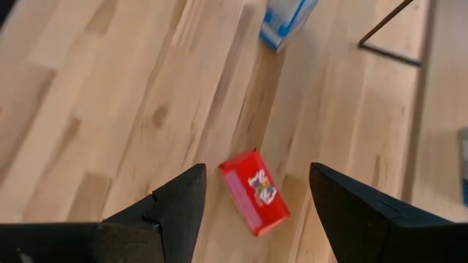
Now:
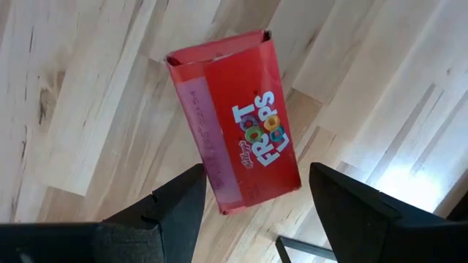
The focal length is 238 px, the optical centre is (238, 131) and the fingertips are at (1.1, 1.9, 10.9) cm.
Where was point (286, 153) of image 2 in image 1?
[276, 196]
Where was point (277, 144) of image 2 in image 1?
[271, 192]
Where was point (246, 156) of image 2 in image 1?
[258, 200]
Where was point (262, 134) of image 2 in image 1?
[263, 189]
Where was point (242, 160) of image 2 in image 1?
[257, 203]
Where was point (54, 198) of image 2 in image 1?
out of view
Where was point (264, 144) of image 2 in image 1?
[265, 193]
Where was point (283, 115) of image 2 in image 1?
[271, 179]
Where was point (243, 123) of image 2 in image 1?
[253, 185]
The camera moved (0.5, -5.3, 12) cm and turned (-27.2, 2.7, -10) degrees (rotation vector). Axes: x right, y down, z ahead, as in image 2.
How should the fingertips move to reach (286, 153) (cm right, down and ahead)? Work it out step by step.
Match in image 1: (276, 196)
Lens distortion: small
Without the rotation = (276, 196) rotated by (27.2, -2.7, 10) degrees = (262, 86)
Disparity in y = 86 − 153 = -67 px
Pixels from centre = 86 − 131 = -45 px
Depth = (focal length × move down − pixels from centre × move ahead) ÷ disparity = (238 × (-5.3) − (-45) × 12) ÷ (-67) = (-1261.4 − (-540)) ÷ (-67) = -721.4 ÷ (-67) = 10.8 cm
Right of the camera = (x − centre x) × depth ÷ focal length = (286 − 238) × 10.8 ÷ 238 = 2.2 cm
Down from the camera = (y − centre y) × depth ÷ focal length = (153 − 131) × 10.8 ÷ 238 = 1.0 cm
From the fingertips = (right, down, depth) − fingertips = (2.2, 1.0, 10.8) − (1.1, 1.9, 10.9) = (1.1, -0.9, -0.1) cm
If I closed now, would that point be between the fingertips? yes
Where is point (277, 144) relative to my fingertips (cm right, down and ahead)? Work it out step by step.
Match in image 1: (271, 192)
Lens distortion: small
Without the rotation = (271, 192) rotated by (27.2, -2.7, 10) degrees = (258, 81)
Disparity in y = 81 − 144 = -63 px
Pixels from centre = 81 − 131 = -50 px
Depth = (focal length × move down − pixels from centre × move ahead) ÷ disparity = (238 × (-5.3) − (-50) × 12) ÷ (-63) = (-1261.4 − (-600)) ÷ (-63) = -661.4 ÷ (-63) = 10.5 cm
Right of the camera = (x − centre x) × depth ÷ focal length = (277 − 238) × 10.5 ÷ 238 = 1.7 cm
Down from the camera = (y − centre y) × depth ÷ focal length = (144 − 131) × 10.5 ÷ 238 = 0.6 cm
From the fingertips = (right, down, depth) − fingertips = (1.7, 0.6, 10.5) − (1.1, 1.9, 10.9) = (0.6, -1.3, -0.4) cm
If I closed now, would that point be between the fingertips? maybe
